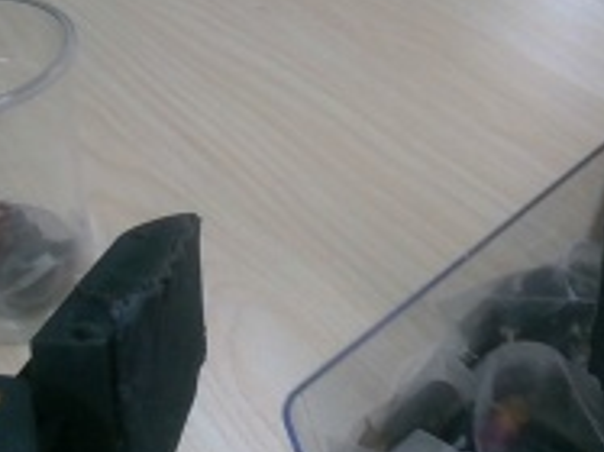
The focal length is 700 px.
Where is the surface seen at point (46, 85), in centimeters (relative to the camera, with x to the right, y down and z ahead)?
(-6.4, -3.5, 17.8)

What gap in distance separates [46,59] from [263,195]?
10.5 centimetres

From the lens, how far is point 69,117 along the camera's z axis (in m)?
0.199

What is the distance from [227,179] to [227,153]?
0.70 inches

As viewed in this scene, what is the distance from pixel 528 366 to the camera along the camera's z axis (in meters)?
0.149

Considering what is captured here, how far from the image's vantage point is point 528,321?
16.3 centimetres

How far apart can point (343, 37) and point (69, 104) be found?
0.711ft

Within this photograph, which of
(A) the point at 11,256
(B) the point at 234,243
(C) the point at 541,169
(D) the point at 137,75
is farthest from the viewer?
(D) the point at 137,75

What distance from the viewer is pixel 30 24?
0.211m

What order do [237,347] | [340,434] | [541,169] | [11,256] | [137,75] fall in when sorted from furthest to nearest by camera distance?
[137,75], [541,169], [237,347], [11,256], [340,434]

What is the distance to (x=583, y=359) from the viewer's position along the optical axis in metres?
0.163

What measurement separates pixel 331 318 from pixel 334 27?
0.205 meters

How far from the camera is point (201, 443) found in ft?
0.682

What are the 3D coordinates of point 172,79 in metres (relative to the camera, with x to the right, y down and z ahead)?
(-0.063, -0.073, 0.350)

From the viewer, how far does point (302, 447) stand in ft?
0.460

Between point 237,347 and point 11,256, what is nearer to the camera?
point 11,256

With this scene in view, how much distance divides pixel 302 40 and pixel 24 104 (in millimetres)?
227

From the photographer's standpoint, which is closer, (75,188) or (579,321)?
(579,321)

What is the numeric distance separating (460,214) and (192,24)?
7.73 inches

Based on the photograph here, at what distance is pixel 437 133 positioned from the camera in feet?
1.046

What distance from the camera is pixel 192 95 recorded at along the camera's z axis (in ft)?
1.112

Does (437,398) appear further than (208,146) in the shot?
No

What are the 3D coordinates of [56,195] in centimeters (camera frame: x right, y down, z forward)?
(-7.0, -0.9, 20.5)
